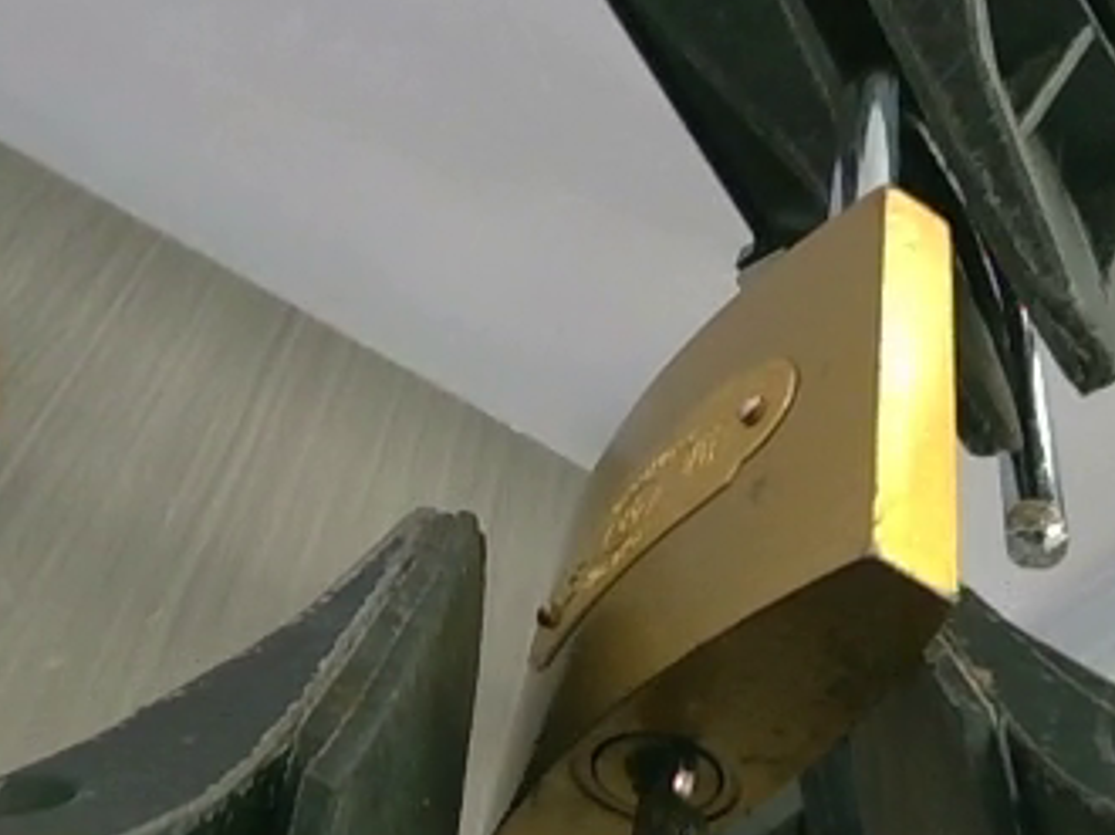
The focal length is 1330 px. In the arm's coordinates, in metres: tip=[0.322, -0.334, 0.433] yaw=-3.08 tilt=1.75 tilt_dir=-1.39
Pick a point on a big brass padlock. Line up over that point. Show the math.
Big brass padlock: pixel (765, 559)
Spot straight below the gripper: (659, 534)
Gap right in the picture ≈ -0.007 m (as if seen from straight overhead; perspective puts the point's pixel right of the landing spot)
Gap up in the picture ≈ -0.029 m
Picture right, in the arm's axes = (cos(yaw), sin(yaw)) = (cos(-3.08), sin(-3.08)) = (-0.998, -0.062)
Picture up, in the arm's axes = (-sin(yaw), cos(yaw)) = (0.062, -0.998)
Move = gap right × picture right + gap up × picture up = -0.007 × (-0.998, -0.062) + (-0.029) × (0.062, -0.998) = (0.005, 0.029) m
Target = tip + move = (0.322, -0.334) + (0.005, 0.029) = (0.327, -0.305) m
Distance to move = √(0.005² + 0.029²) = 0.029 m
Lined up already (within 0.02 m)? 0.029 ≥ 0.02, so no
